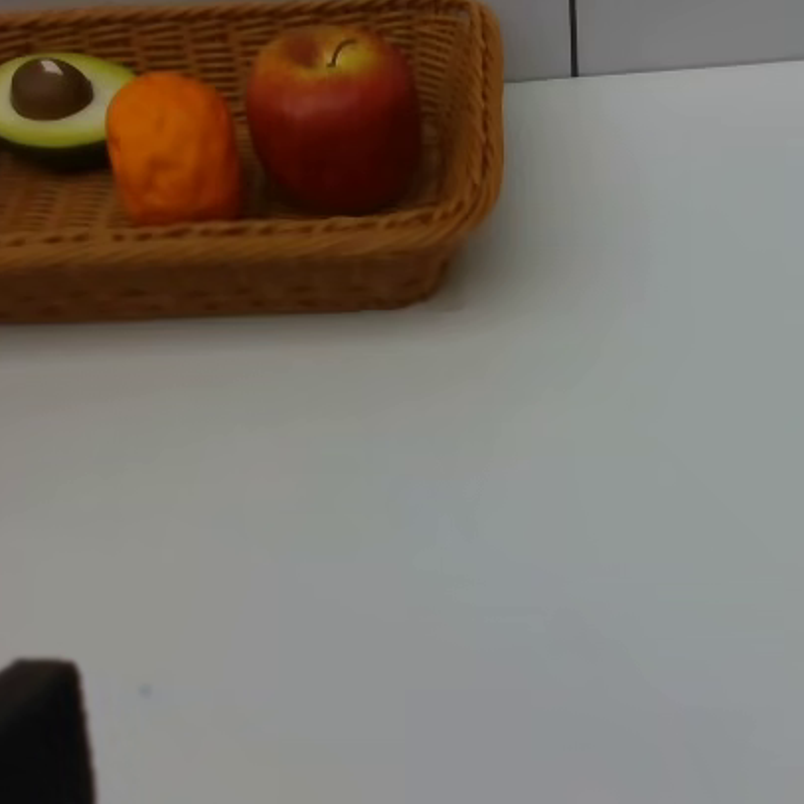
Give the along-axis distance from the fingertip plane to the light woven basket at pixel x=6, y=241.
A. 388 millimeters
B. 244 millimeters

A

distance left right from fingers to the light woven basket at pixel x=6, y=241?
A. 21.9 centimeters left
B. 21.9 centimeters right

A

